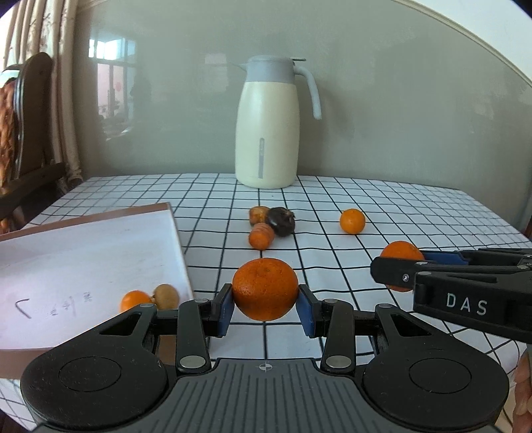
1. Splitting the image down the middle and listing items per half, on which half's list, right or left, does the box at x=83, y=266 not appear?
A: right
B: left
A
2. If the camera's view of one object were obstructed by the other after lining them up, which would be getting obstructed, the orange at x=265, y=288 or the dark fruit at x=282, y=221?
A: the dark fruit
B: the orange
A
3. Compared with the orange at x=265, y=288, does the jug at x=267, y=123 have more room between it and the photo's top edge?
A: yes
B: no
B
4. Moving straight at a fixed speed, which of the jug at x=267, y=123 or the orange at x=265, y=288 would take the camera more seconds to touch?
A: the jug
B: the orange
A
